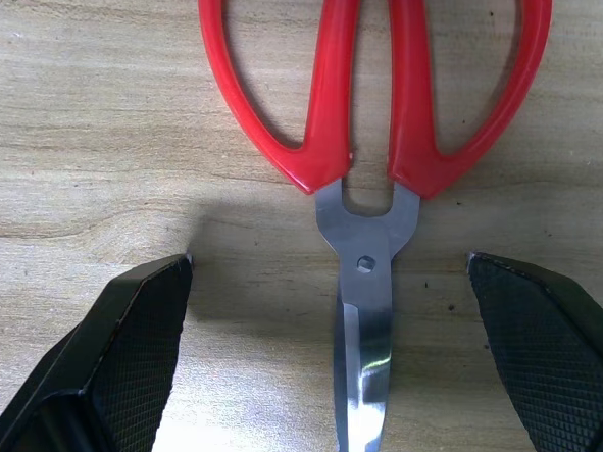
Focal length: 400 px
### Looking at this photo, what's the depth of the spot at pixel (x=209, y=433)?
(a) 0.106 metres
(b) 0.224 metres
a

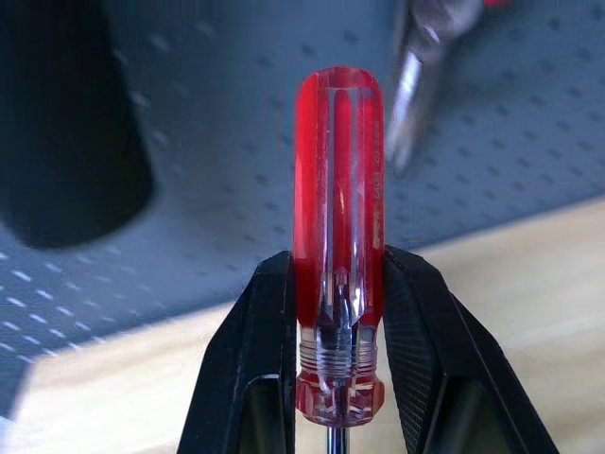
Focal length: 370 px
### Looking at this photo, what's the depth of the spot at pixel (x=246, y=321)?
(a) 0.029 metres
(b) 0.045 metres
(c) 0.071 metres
c

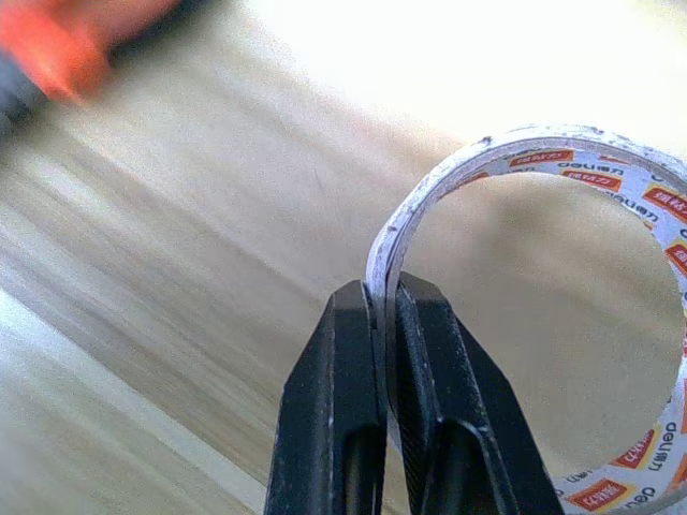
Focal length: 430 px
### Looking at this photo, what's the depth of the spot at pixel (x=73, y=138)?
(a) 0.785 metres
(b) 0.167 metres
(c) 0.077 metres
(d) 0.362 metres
b

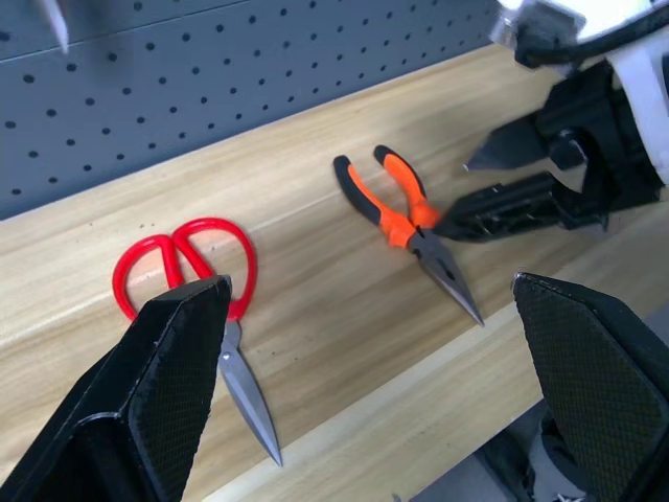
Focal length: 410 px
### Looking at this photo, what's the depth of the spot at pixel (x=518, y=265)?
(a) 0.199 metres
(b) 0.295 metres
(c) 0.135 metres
b

